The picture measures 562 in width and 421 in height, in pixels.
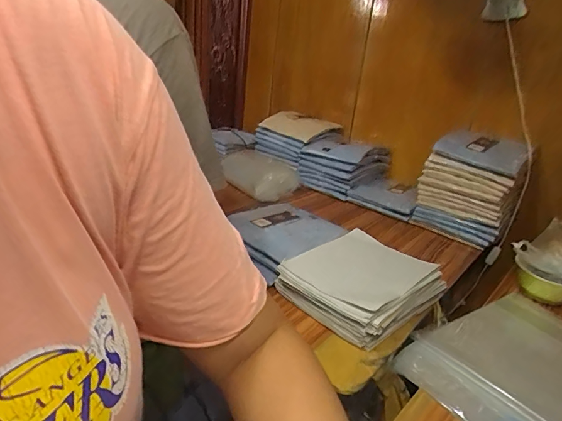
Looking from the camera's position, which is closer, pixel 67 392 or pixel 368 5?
pixel 67 392

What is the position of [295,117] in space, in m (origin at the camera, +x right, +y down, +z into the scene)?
(0.054, -0.360, 1.566)

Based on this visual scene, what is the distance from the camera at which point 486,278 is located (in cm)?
131.7

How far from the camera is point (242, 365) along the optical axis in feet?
0.952

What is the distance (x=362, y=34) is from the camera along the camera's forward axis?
144.1 centimetres

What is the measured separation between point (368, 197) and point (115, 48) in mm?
1125

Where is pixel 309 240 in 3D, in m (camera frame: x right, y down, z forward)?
(0.060, 0.063, 0.851)

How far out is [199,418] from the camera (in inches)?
50.89

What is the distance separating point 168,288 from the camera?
10.03 inches

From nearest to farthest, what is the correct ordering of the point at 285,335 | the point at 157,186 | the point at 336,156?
the point at 157,186, the point at 285,335, the point at 336,156

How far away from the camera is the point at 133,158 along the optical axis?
0.687 feet

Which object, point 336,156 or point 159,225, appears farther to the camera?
point 336,156

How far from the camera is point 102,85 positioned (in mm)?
193

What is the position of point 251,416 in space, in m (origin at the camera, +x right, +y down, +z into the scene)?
(-0.020, 0.138, 0.273)

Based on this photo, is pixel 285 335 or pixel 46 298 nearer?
pixel 46 298

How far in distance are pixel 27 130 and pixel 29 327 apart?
8.2cm

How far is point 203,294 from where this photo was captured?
26.4cm

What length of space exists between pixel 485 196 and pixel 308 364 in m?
0.893

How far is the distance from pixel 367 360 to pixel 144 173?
0.520m

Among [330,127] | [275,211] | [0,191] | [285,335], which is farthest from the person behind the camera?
[330,127]

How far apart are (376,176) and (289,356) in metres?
1.163

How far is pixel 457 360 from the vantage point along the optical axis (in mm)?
646

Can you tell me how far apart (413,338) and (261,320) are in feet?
1.549
